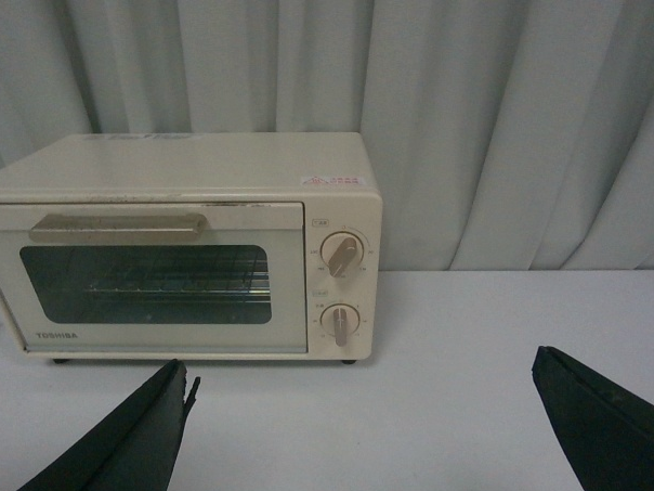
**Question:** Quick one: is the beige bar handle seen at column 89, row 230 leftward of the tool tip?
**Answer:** yep

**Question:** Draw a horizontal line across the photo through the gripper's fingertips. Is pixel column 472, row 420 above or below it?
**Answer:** below

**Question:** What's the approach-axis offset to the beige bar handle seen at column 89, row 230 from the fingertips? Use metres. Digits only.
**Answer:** 0.223

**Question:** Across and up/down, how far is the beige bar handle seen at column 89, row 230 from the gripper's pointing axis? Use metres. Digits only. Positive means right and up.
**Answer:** [-0.177, -0.072]

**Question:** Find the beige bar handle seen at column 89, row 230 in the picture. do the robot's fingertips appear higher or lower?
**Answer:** lower

